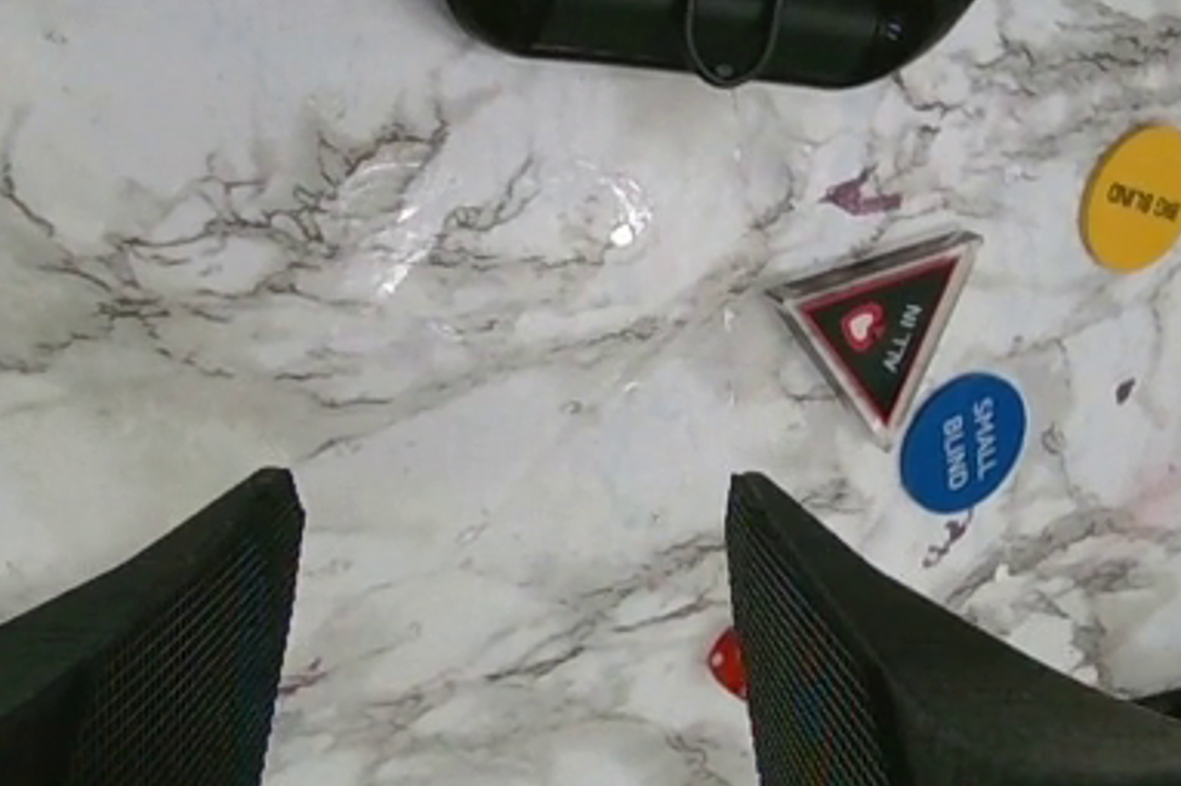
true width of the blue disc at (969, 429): 4.9 cm.
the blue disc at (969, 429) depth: 38.9 cm.
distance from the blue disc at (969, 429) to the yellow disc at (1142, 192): 9.4 cm.
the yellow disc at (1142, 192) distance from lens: 38.5 cm.
